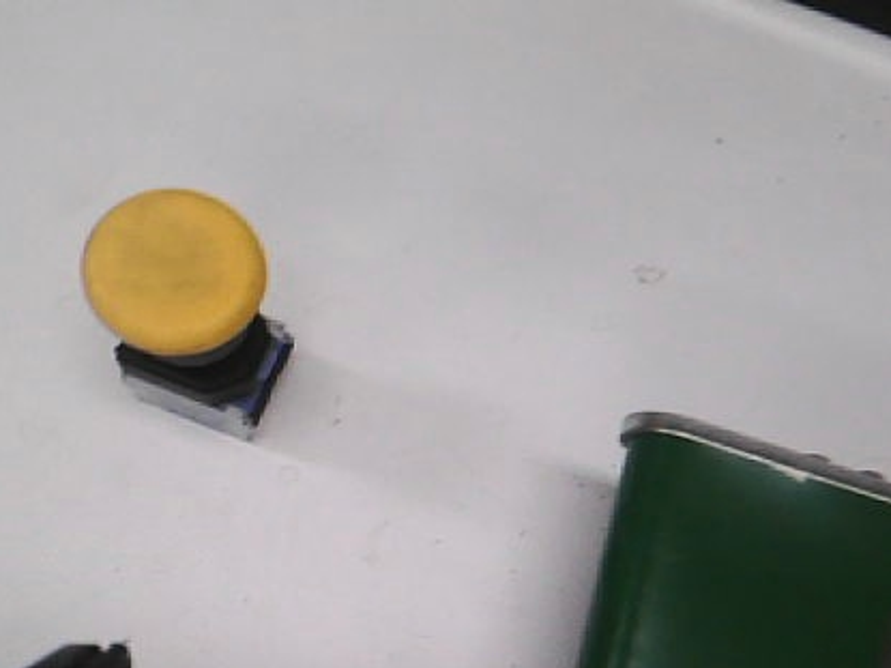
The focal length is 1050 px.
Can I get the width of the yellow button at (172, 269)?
3.8 centimetres

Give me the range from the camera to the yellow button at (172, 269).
22.6 centimetres

